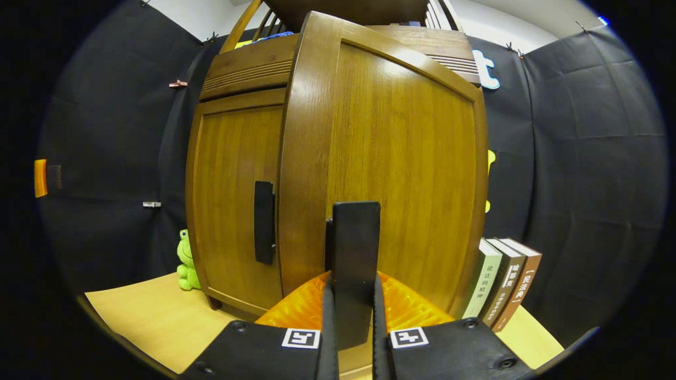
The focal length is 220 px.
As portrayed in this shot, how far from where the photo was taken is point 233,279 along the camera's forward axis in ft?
1.266

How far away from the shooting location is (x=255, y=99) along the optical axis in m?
0.335

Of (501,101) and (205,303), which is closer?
(205,303)

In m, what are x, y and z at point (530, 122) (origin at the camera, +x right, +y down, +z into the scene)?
(0.917, -0.351, 0.660)

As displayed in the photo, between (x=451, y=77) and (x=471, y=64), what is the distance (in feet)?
0.360

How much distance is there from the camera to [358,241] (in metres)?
0.119

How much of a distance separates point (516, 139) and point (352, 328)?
3.395ft

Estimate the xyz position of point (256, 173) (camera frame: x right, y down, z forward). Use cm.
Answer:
(-13.9, -3.0, 34.6)

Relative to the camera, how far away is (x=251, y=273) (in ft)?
1.211

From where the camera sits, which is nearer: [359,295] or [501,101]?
[359,295]

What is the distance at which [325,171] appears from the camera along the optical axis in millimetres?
147

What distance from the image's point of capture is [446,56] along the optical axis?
9.82 inches

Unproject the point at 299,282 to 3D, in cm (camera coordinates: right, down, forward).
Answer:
(-2.7, 7.3, 13.6)

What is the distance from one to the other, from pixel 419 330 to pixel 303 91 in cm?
16.0

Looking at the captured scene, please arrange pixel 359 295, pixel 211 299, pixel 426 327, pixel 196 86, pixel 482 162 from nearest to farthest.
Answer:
1. pixel 426 327
2. pixel 359 295
3. pixel 482 162
4. pixel 211 299
5. pixel 196 86

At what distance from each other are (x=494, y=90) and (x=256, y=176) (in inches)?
40.61

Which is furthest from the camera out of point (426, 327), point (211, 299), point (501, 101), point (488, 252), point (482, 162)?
point (501, 101)

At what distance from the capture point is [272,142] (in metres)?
0.335

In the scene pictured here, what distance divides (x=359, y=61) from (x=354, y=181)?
0.378ft

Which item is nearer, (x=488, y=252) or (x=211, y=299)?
(x=488, y=252)

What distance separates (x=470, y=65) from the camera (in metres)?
0.239

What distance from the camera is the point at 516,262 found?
0.294m

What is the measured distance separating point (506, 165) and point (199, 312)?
128.9cm
